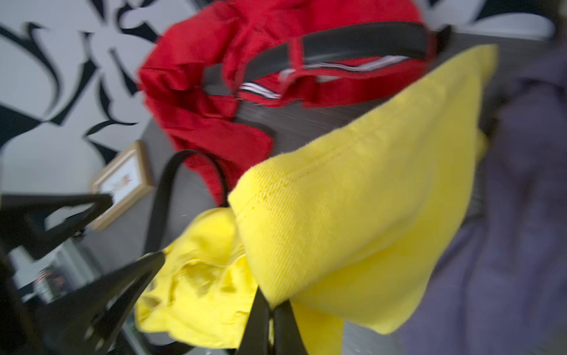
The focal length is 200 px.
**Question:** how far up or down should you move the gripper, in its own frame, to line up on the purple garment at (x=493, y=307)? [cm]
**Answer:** Down: 13.8 cm

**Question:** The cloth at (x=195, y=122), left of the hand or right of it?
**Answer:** Left

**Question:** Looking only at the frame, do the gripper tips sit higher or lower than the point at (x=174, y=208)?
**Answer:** Lower

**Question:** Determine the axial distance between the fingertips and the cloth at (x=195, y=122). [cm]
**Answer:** Approx. 36.4 cm

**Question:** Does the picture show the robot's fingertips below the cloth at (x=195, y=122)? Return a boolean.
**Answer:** True

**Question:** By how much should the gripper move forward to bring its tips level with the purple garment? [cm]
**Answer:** Approx. 8.3 cm

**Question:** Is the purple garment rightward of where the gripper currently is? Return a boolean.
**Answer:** True

